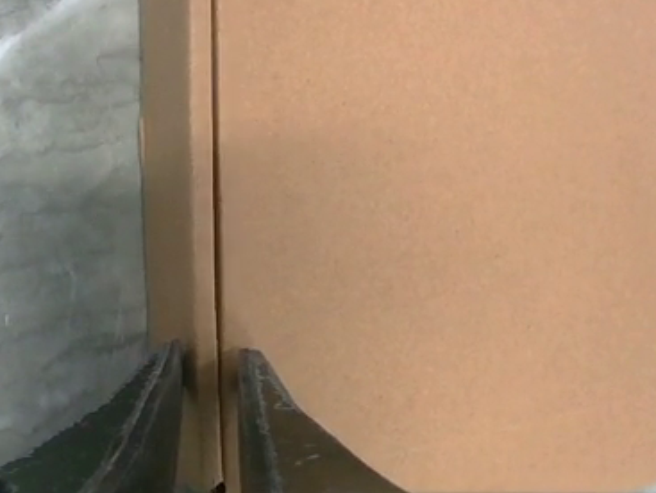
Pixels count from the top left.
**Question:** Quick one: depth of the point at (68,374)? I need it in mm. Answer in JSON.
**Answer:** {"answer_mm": 158}

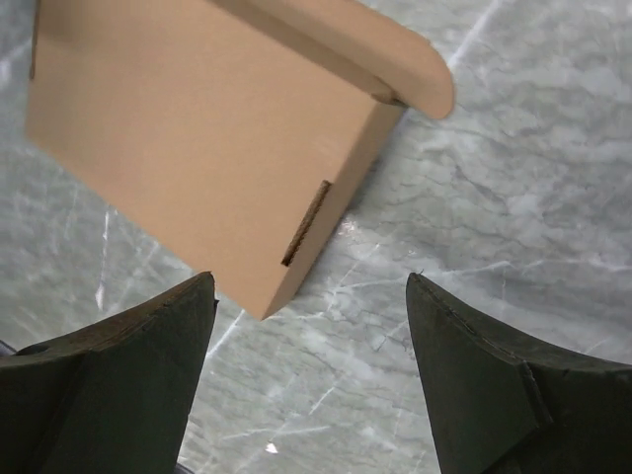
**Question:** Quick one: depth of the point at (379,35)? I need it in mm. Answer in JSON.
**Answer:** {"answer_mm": 184}

